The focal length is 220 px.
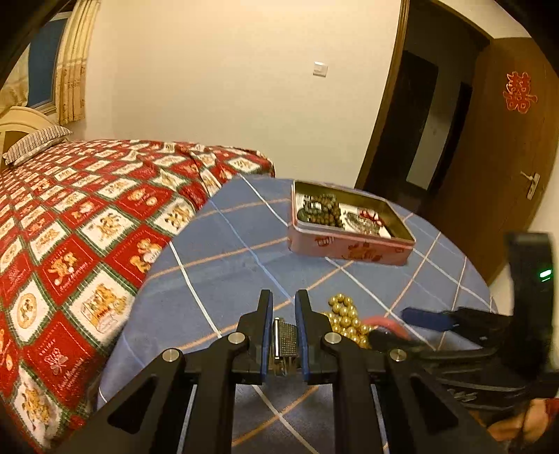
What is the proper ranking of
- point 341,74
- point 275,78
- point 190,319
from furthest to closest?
point 275,78
point 341,74
point 190,319

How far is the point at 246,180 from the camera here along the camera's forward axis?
1.372 ft

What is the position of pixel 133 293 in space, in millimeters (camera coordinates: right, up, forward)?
(-172, -61, 202)

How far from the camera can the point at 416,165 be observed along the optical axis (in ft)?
8.677

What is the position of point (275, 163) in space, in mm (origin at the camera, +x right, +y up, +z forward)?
(-48, 564, 1506)

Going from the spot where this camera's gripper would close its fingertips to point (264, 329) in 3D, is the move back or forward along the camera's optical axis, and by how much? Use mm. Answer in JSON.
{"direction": "back", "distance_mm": 46}

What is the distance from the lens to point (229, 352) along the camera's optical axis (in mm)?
70

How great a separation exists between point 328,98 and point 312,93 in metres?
0.108

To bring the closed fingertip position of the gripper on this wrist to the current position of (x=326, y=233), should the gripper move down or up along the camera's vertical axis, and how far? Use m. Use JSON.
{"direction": "up", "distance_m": 0.044}

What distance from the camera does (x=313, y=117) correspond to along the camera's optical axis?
4.135ft

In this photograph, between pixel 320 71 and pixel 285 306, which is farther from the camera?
pixel 320 71

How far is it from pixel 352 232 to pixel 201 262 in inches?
7.65

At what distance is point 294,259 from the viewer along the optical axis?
11.16 inches

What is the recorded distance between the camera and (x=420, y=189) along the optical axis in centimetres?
285.3

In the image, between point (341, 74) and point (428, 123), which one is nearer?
point (341, 74)

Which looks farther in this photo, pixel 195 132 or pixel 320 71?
pixel 195 132

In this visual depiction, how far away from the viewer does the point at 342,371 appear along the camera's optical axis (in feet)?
0.198

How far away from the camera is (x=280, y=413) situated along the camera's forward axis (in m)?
0.126

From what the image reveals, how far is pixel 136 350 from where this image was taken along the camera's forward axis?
14.1 cm

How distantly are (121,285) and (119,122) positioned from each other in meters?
2.227

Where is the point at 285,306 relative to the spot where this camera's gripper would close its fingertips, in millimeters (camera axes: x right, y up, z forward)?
(4, -35, 91)

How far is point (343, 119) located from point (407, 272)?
128.4 centimetres

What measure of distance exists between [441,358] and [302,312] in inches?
3.96

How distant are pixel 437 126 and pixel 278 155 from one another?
2.639 meters

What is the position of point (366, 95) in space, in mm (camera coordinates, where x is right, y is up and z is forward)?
(555, 954, 1093)

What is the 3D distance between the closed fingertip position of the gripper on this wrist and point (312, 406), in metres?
0.102

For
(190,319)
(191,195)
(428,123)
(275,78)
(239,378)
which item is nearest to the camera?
(239,378)
